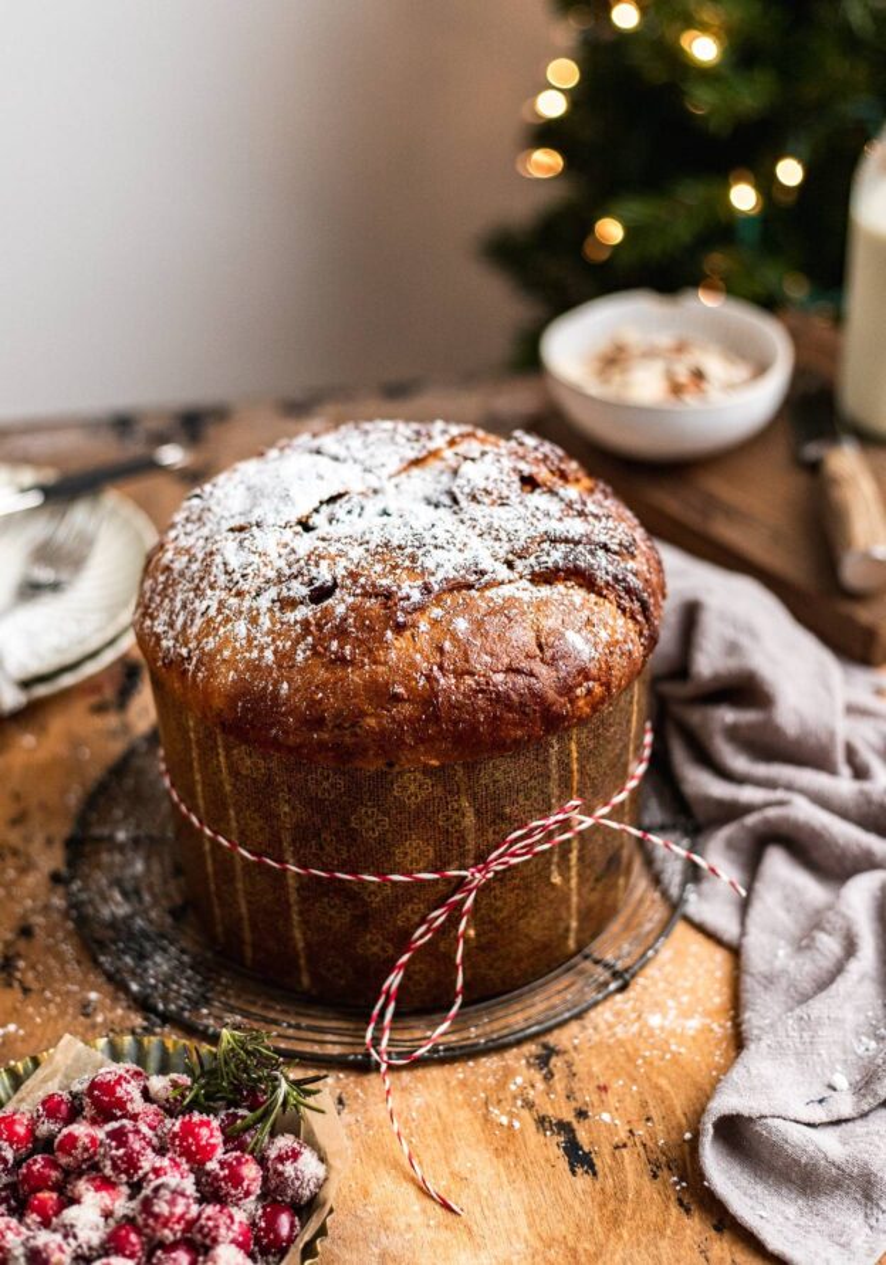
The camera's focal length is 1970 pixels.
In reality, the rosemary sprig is 3.5 cm wide.
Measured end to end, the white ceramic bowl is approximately 12.3 cm.
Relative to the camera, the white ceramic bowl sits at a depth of 95.9 cm.
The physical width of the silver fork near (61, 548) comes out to 2.4 cm.
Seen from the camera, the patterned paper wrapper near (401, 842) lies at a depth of 67.1 cm.
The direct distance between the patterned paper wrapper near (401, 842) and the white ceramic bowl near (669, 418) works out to 35.9 cm.
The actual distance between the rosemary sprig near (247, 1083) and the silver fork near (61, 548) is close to 37.4 cm.
